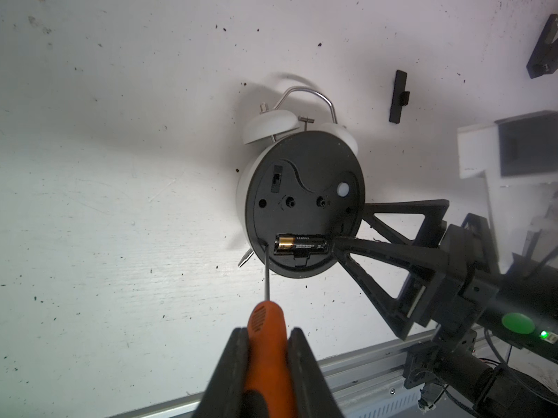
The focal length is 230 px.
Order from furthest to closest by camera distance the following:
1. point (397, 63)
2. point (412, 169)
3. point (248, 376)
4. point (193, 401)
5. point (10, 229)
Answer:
1. point (412, 169)
2. point (397, 63)
3. point (193, 401)
4. point (10, 229)
5. point (248, 376)

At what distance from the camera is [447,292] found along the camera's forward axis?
0.513 feet

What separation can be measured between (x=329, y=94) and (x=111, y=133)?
0.668 feet

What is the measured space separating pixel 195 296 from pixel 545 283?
272mm

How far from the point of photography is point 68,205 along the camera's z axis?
0.543 ft

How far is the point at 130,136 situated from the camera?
0.175m

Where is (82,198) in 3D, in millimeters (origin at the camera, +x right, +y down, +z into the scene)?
(-146, -8, 169)

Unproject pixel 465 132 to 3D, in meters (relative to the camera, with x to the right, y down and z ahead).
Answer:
(0.122, -0.047, 0.158)

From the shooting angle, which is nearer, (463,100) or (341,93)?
(341,93)

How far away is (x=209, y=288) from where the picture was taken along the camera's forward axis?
0.226 meters

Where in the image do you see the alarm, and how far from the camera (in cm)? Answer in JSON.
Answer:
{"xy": [301, 188], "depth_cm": 19.5}

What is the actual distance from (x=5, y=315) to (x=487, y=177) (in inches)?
13.42

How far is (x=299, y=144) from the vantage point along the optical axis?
0.184 m

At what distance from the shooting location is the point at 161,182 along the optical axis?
0.626 ft

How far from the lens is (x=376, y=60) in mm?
268

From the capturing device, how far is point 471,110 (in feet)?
1.202

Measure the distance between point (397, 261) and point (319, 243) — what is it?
6.0 cm

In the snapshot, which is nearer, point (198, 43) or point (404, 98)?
point (198, 43)

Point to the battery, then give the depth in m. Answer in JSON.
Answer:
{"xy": [301, 247], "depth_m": 0.201}
